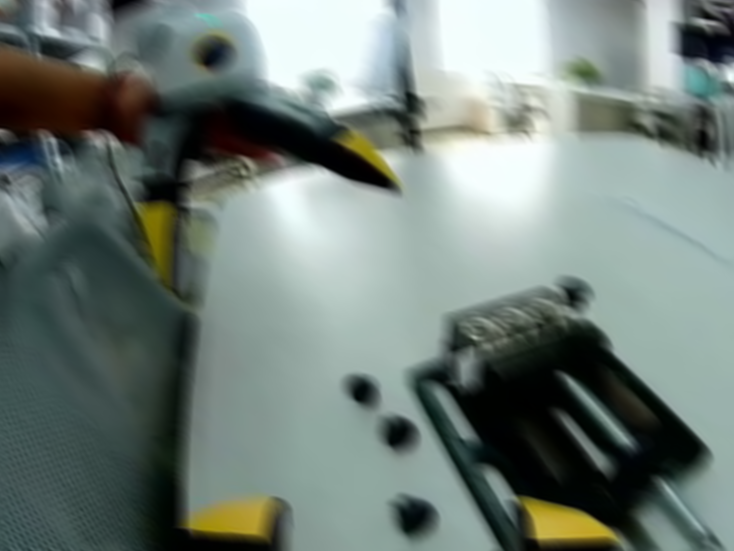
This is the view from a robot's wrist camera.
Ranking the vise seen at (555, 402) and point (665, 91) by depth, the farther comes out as point (665, 91).
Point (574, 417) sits 180 mm from the camera.
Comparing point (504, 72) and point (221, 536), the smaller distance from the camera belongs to point (221, 536).
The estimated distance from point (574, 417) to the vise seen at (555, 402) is 15 mm.
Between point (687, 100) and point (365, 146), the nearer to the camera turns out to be point (365, 146).
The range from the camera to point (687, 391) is 204 mm.
